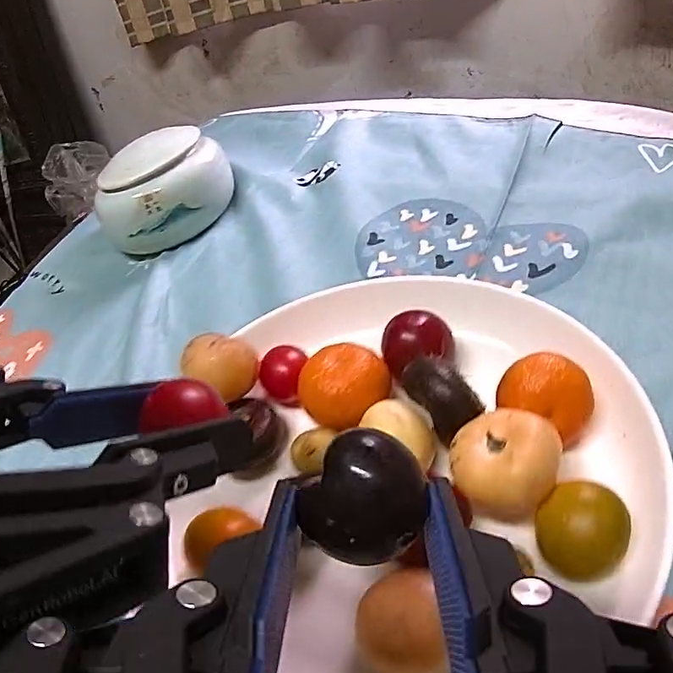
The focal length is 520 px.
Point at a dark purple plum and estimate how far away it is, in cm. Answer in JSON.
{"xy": [365, 497], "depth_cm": 10.7}
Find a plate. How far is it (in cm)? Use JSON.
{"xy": [629, 439], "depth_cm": 21.0}
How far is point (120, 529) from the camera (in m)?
0.084
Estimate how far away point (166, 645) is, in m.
0.064
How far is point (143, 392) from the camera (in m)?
0.164
